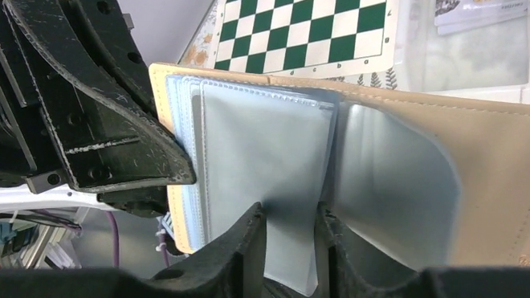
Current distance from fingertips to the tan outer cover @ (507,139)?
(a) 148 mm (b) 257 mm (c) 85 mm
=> c
